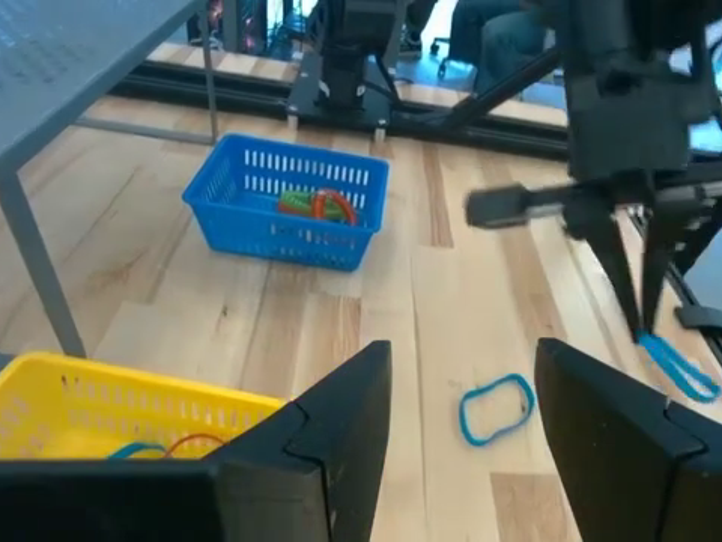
Query: What's the left-right separation from the fingertips to the yellow bin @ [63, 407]? (in cm)
Result: 21.0 to the left
Query: Along the approach direction, how far is the yellow bin past the fingertips? (in cm) Digits only.
Result: 12.8
Query: To have my jaws aim straight at the yellow bin, which way in my camera view: up or down?
Result: down
